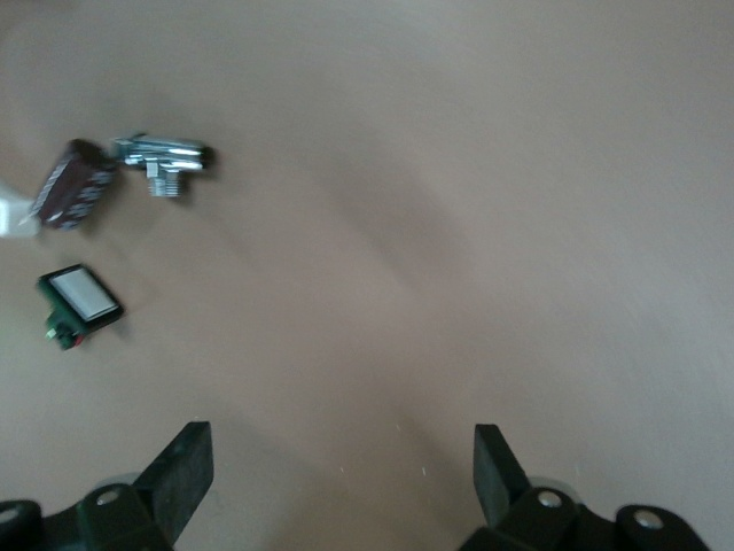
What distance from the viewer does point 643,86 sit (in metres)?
0.215

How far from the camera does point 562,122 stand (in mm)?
228

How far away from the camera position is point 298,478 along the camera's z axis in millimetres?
331

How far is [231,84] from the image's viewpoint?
0.270 meters

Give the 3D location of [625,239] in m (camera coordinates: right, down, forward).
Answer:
(0.135, -0.022, 0.233)

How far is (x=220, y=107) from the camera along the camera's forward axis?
27.5cm

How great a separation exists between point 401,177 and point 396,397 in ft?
0.463

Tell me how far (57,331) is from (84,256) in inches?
2.29

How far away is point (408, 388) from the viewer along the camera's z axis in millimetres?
288

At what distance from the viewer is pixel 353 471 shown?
1.037 feet

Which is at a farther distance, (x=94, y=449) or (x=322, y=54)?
(x=94, y=449)

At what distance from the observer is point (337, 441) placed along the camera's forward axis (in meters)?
0.313

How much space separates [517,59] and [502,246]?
0.319 ft

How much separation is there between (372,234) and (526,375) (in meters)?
0.126

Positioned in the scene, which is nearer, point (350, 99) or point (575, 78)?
point (575, 78)

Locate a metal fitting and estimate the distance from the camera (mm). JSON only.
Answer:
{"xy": [164, 160], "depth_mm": 274}

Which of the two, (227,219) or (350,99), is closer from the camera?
(350,99)

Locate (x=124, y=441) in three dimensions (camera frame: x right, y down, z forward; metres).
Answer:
(-0.207, 0.135, 0.370)

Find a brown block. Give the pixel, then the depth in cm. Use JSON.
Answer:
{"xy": [70, 196], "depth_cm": 29.1}
